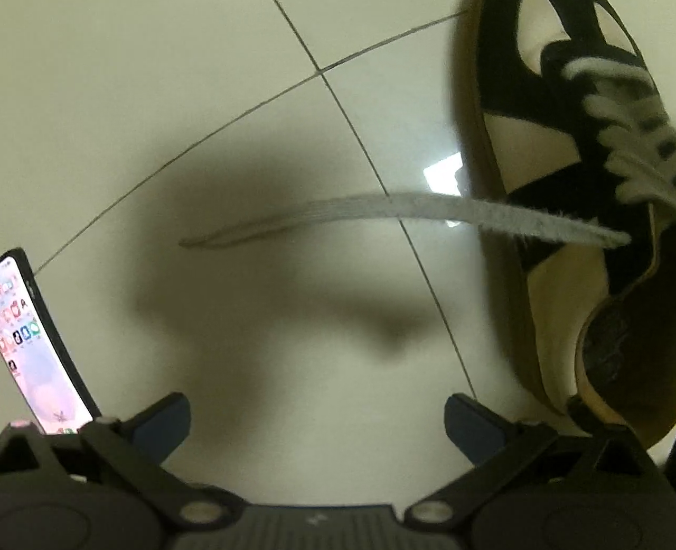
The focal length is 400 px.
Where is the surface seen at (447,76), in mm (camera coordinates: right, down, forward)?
(60, -107, 189)

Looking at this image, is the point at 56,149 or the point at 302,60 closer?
the point at 302,60

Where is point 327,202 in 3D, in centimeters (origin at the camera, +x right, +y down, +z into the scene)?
(-0.6, -4.1, 22.6)

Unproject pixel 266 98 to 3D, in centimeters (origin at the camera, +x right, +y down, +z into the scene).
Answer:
(-4.1, -10.5, 21.7)

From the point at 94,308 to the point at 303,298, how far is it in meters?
0.171

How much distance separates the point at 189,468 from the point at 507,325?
0.275 m

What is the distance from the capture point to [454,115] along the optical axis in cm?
19.4

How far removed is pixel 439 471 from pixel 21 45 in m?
0.520

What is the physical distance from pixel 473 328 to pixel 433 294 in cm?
3.2

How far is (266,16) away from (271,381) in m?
0.242

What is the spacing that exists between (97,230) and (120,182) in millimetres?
40

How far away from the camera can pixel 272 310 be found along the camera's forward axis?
25.4 centimetres

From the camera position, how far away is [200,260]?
25.5 centimetres

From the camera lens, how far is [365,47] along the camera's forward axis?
19.5cm

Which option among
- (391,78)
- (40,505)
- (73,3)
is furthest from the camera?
(73,3)

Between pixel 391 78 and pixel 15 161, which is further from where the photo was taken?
pixel 15 161

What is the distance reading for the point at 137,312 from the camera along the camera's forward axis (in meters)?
0.267

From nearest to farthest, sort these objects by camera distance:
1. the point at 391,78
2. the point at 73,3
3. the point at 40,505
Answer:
the point at 40,505
the point at 391,78
the point at 73,3

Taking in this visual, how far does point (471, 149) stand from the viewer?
0.647ft

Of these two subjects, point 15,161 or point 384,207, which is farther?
point 15,161

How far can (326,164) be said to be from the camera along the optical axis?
220 millimetres

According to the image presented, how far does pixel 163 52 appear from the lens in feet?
0.733

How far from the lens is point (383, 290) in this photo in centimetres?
23.1
